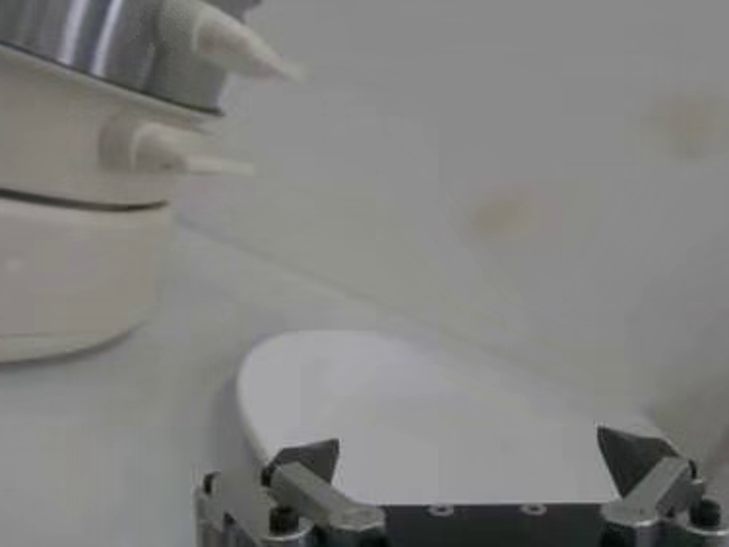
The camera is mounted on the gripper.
The spot at pixel (x=123, y=146) is how far from the camera, in inches? Answer: 12.4 inches
Estimate depth: the spot at pixel (x=353, y=344). I need it in inches. Answer: 19.1 inches
Say the depth of the spot at pixel (x=708, y=225). I need it in inches. Answer: 28.3 inches
